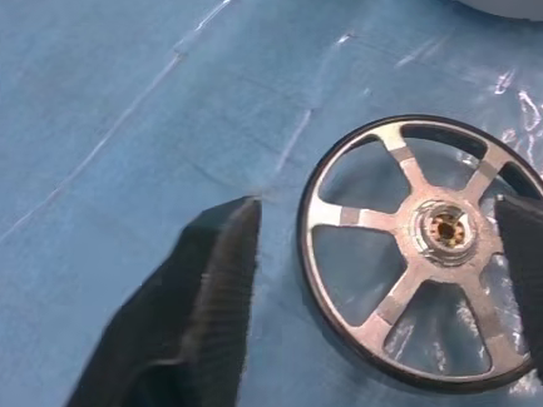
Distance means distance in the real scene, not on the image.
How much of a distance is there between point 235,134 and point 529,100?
0.373 ft

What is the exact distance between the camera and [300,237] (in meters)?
0.15

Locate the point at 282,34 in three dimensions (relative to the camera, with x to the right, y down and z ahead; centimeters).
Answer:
(0.5, -7.4, 21.1)

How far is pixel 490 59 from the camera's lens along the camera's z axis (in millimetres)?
183

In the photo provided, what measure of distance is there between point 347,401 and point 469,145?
8.7cm

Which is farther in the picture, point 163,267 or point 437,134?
point 437,134

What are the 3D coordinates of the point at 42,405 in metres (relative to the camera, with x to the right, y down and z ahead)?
(-0.075, 0.066, 0.174)

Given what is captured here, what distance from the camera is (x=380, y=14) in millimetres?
203

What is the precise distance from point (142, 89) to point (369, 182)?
0.355 ft

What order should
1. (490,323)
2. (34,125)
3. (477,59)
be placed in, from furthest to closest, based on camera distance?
(34,125) → (477,59) → (490,323)

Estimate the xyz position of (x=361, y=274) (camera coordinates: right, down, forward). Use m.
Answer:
(0.030, 0.023, 0.161)

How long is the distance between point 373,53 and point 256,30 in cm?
5.4

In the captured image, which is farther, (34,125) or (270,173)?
(34,125)

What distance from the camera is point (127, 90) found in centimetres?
21.7

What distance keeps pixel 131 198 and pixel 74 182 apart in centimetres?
2.7

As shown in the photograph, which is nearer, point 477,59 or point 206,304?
point 206,304

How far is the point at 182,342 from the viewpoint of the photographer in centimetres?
6.6

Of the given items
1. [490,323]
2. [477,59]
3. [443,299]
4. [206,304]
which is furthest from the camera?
[477,59]

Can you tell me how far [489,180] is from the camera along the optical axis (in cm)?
14.5

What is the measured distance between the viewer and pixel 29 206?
206 millimetres

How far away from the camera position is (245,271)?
0.312ft

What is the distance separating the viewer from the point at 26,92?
0.757ft

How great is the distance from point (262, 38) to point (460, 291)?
13.6cm
